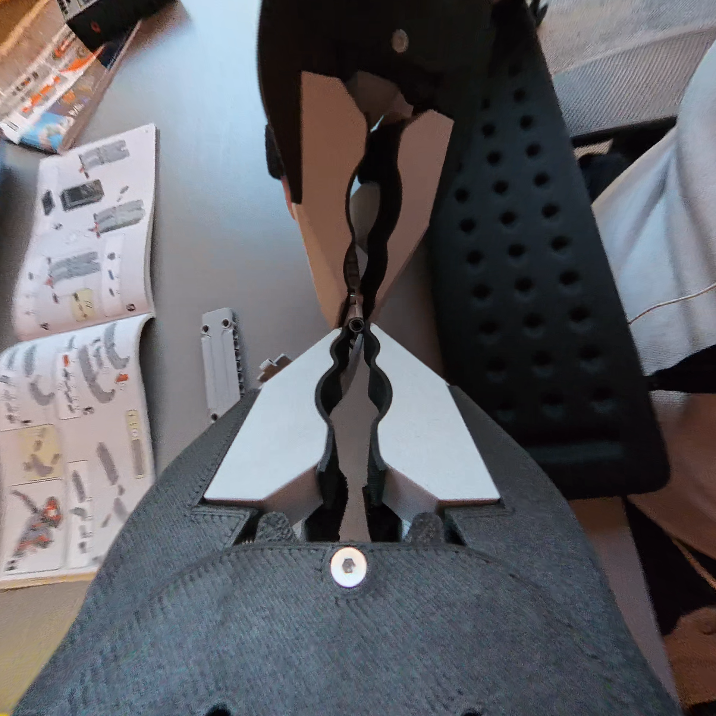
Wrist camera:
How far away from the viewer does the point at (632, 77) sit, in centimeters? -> 29.5 centimeters.
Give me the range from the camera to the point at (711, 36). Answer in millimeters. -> 291 millimeters.
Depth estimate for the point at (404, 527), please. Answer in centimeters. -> 17.1 centimeters.
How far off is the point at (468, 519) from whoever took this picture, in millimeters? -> 60 millimeters.
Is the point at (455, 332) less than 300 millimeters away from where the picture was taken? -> Yep.
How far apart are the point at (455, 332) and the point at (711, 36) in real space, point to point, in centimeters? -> 42.8 centimeters.
